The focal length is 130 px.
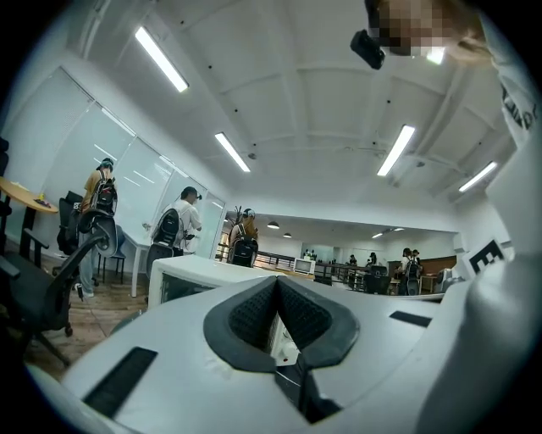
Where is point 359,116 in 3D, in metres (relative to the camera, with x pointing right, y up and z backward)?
(1.740, 2.016, -1.917)

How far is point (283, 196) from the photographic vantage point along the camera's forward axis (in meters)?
3.933

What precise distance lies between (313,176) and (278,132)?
168.1cm

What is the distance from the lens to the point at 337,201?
344.3 centimetres

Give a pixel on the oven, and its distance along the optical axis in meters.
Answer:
(190, 273), 0.246 meters

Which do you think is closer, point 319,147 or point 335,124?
point 335,124

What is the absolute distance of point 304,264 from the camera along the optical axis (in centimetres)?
245.1

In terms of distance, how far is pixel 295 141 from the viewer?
9.779 ft

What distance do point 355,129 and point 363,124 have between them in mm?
222

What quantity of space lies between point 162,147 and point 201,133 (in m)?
1.041

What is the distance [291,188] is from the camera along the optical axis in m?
3.907

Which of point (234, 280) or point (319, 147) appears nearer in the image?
point (234, 280)

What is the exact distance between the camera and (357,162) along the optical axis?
2.932m

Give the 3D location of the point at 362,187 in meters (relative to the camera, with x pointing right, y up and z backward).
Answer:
(2.599, 0.822, -3.294)

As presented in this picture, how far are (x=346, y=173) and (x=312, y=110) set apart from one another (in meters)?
2.042

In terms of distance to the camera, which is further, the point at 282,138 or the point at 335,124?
the point at 282,138

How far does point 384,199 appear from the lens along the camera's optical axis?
3.034 metres

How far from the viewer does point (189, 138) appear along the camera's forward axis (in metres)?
2.647
